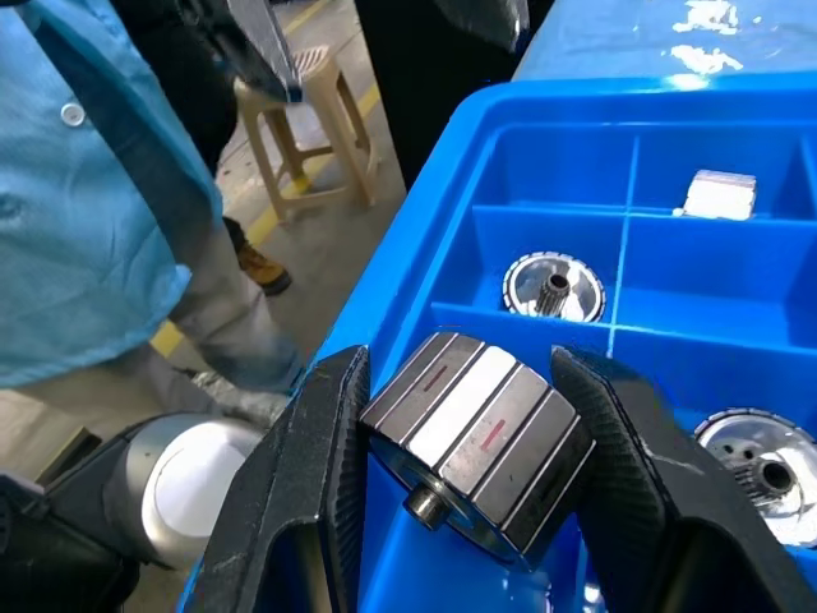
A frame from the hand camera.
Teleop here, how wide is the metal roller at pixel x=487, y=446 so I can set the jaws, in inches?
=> Maybe 1.4 inches.
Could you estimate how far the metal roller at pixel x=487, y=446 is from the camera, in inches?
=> The depth is 2.9 inches.
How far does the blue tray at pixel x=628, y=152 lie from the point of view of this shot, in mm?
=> Close to 196 millimeters.
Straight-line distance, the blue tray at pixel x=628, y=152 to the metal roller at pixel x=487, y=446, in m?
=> Close to 0.165 meters.
